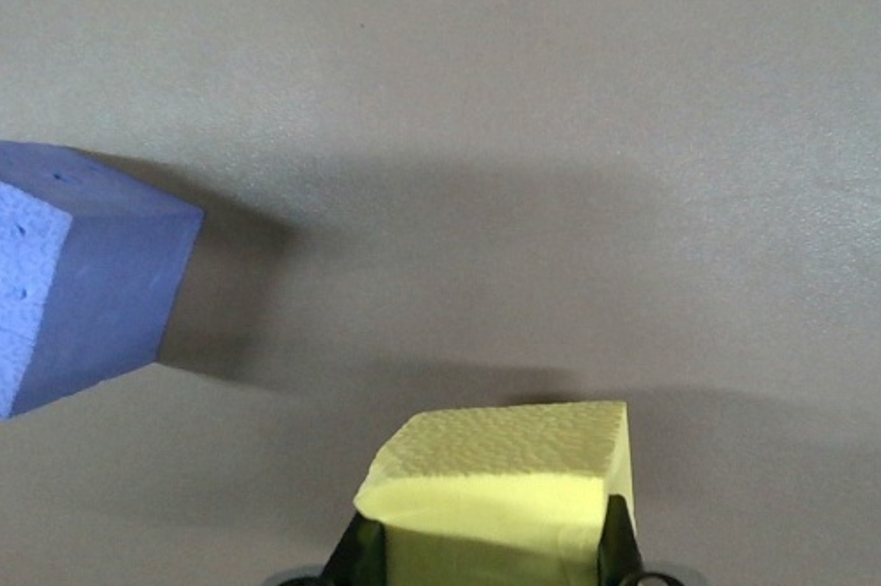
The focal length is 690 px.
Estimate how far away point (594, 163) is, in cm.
21.7
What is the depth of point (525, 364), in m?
0.227
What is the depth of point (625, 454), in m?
0.176
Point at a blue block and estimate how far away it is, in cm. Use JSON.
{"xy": [82, 249], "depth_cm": 18.2}
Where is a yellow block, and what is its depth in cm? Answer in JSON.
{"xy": [486, 495], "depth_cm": 13.4}
